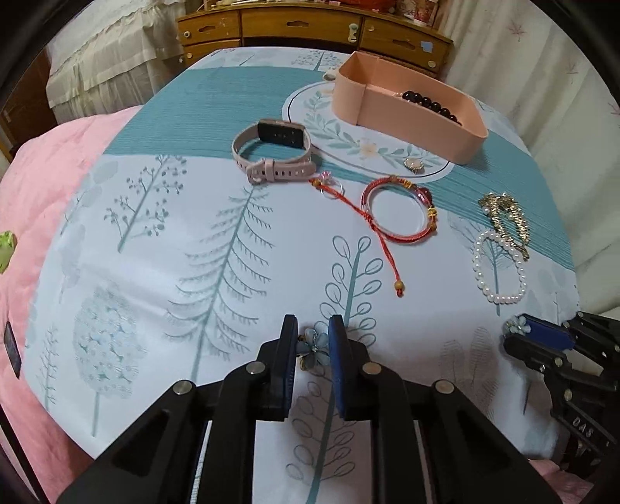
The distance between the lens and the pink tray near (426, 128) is 18.8 cm.
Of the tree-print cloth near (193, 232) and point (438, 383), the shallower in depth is point (438, 383).
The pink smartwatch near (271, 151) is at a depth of 19.3 cm.
